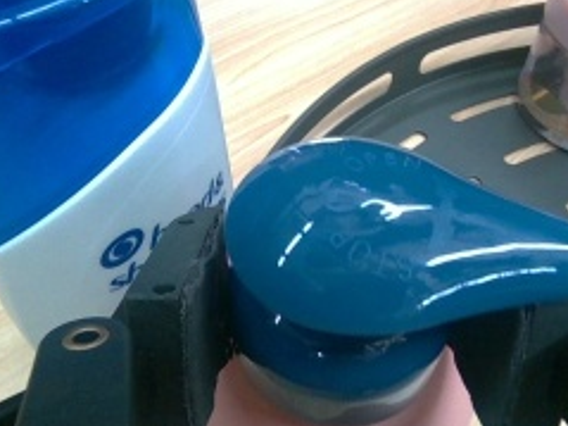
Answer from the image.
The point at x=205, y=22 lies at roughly 14.3 inches from the camera.
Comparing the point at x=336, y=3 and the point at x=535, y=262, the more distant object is the point at x=336, y=3.
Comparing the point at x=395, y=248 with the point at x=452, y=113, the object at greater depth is the point at x=452, y=113.
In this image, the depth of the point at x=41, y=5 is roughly 2.7 inches.
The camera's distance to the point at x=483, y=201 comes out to 3.2 inches.
